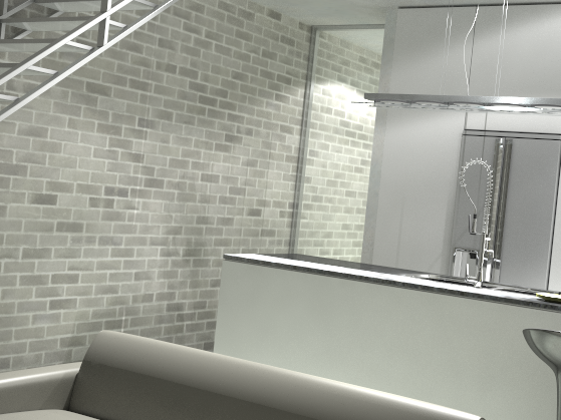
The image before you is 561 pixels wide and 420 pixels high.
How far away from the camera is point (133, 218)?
6549 millimetres

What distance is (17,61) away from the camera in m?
5.51

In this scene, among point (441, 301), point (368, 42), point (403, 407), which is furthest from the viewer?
point (368, 42)

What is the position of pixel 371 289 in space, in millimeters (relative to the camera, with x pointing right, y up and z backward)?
(520, -451, -5079)

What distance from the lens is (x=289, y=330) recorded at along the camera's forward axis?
17.6ft

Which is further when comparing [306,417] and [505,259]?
[505,259]

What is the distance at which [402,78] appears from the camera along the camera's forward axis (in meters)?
7.11

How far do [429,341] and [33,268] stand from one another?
8.54ft

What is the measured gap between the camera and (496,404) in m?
4.67

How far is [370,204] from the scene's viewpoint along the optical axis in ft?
23.7

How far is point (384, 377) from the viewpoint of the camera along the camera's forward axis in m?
5.02

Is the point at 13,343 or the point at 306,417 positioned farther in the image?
the point at 13,343

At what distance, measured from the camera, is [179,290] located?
7.07 meters

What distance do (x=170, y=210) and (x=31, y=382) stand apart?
3249mm

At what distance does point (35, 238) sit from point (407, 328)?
2.49 m

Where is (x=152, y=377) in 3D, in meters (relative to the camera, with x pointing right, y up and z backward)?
(-0.53, -0.70, -3.72)

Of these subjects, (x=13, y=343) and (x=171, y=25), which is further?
(x=171, y=25)

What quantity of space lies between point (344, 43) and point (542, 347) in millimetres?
4755

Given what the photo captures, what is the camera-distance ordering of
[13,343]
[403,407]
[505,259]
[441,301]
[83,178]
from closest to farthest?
[403,407] < [441,301] < [13,343] < [83,178] < [505,259]

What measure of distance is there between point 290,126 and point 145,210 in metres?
2.07

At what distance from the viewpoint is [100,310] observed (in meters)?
6.35

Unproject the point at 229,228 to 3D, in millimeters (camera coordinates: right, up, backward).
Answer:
(-434, -153, -7560)

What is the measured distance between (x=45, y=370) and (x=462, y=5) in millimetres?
4529
